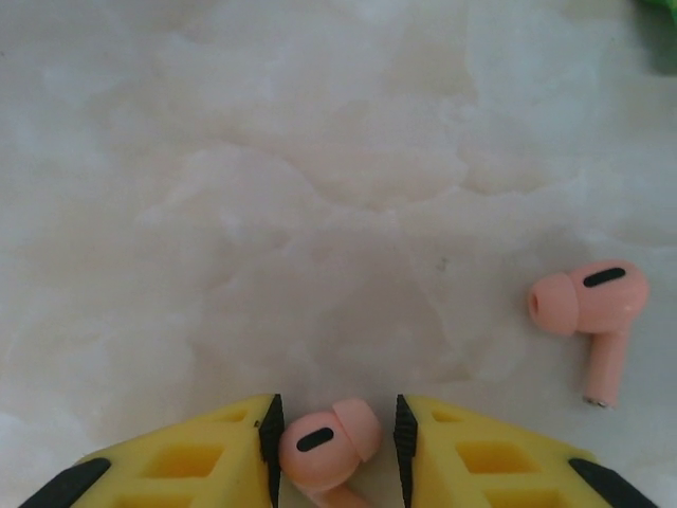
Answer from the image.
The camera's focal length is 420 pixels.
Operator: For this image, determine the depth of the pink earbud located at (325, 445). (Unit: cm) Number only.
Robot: 8.3
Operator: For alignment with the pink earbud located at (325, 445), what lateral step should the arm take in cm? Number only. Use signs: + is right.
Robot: -0.3
